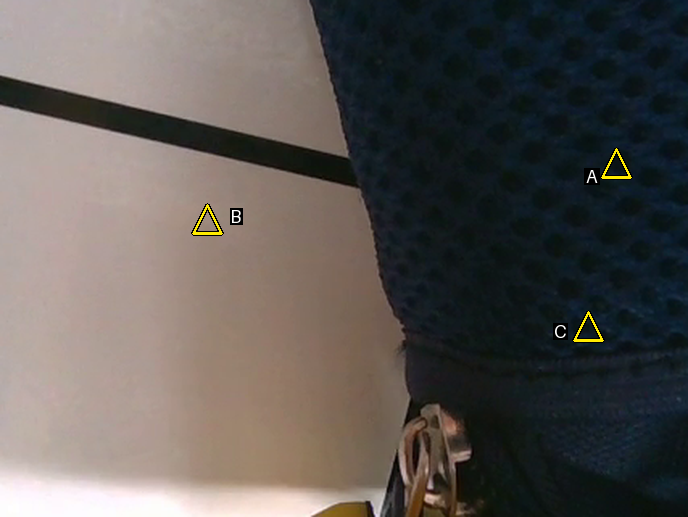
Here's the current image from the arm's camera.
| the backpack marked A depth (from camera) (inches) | 2.4 |
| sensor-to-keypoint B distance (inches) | 3.8 |
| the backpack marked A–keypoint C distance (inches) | 0.6 |
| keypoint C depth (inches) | 2.5 |
